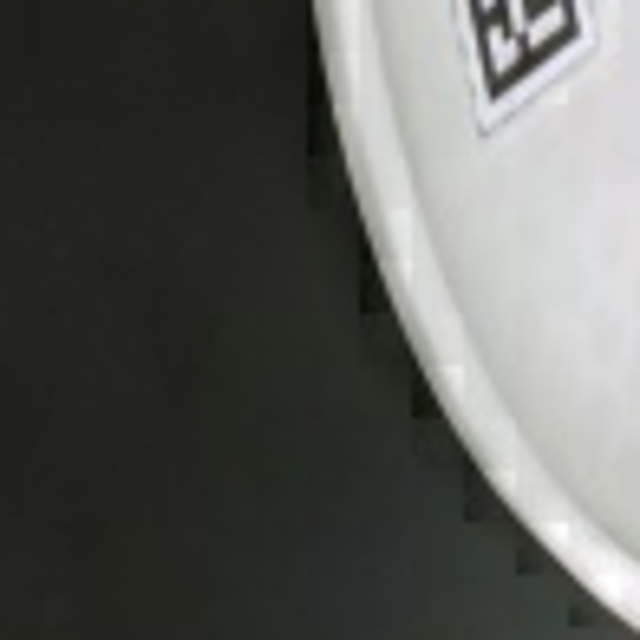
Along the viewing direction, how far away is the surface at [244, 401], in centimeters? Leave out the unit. 19
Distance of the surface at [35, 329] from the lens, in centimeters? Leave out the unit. 19
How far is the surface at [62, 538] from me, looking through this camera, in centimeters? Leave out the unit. 19
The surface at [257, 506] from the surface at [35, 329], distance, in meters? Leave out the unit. 0.04
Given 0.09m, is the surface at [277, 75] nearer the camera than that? no
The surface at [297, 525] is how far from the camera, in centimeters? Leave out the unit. 20
